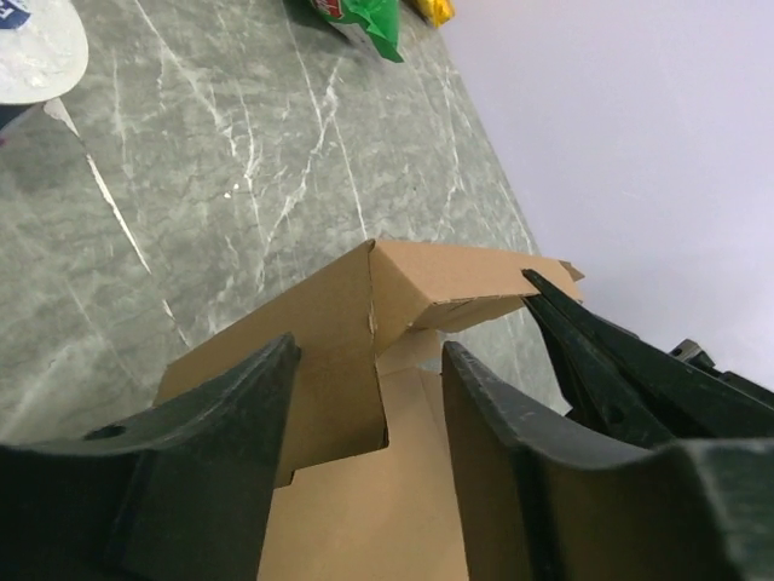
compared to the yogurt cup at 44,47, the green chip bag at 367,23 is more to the right in this shot.
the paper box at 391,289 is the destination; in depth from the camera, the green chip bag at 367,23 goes closer
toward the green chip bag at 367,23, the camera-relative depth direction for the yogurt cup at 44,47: farther
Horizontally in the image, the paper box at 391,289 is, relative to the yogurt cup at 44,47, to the right.
